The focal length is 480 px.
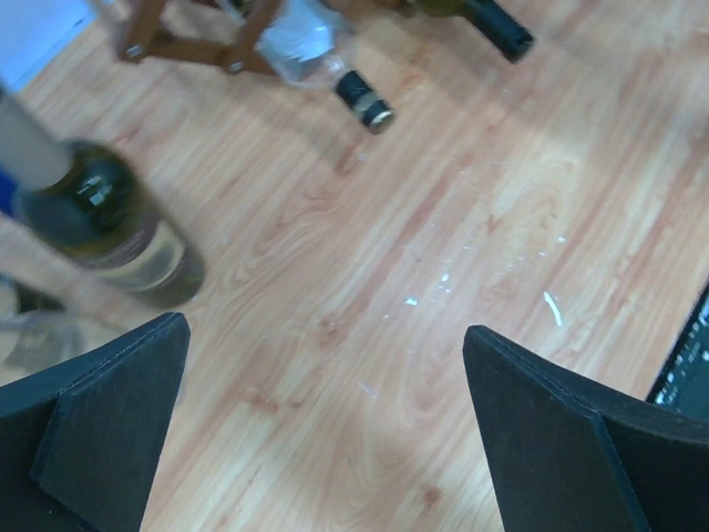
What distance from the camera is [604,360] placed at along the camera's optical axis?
459 millimetres

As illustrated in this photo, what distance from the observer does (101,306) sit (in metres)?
0.444

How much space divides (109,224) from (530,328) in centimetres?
37.4

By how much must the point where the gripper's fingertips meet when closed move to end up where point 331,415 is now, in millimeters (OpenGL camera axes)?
(-12, -115, -281)

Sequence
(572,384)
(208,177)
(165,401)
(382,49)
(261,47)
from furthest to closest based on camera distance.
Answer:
(382,49) → (208,177) → (261,47) → (165,401) → (572,384)

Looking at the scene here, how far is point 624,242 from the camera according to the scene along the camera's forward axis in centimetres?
49.4

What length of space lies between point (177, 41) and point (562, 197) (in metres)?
0.392

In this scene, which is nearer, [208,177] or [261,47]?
[261,47]

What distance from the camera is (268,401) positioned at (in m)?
0.430

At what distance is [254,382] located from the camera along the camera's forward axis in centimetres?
43.4

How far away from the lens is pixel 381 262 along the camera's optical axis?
0.473m

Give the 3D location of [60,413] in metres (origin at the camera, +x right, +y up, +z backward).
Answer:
(-0.050, -0.025, -0.078)

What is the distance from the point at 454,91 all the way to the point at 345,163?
150 millimetres

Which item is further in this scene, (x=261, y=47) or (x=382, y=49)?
(x=382, y=49)

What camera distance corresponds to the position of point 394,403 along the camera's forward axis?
1.431ft

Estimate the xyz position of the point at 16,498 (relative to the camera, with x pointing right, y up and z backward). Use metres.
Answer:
(-0.050, -0.034, -0.067)

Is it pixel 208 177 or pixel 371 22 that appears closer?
pixel 208 177

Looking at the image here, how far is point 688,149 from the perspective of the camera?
0.529m

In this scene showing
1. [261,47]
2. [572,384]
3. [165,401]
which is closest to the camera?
[572,384]

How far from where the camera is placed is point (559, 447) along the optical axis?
0.090m

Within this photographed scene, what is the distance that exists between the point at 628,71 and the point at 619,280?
9.76 inches

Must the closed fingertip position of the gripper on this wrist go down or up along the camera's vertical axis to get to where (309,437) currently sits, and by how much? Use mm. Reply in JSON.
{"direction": "down", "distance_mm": 133}

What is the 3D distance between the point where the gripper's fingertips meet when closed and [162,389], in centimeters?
5.0

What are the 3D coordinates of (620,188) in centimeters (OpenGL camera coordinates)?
(27.5, 8.0, -51.0)

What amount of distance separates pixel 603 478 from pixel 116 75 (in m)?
0.586

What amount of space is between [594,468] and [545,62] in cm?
56.7

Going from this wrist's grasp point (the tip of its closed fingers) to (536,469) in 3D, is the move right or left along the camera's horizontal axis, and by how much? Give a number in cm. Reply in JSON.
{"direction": "right", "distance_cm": 4.7}
